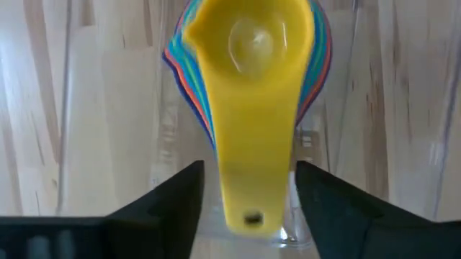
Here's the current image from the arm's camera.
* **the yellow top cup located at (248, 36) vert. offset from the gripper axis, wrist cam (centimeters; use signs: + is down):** -6.0
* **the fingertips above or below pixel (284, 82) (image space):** below
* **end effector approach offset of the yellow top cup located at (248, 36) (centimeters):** 2.3
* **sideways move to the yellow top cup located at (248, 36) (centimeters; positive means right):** -0.2
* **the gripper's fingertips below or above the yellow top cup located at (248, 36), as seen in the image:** below
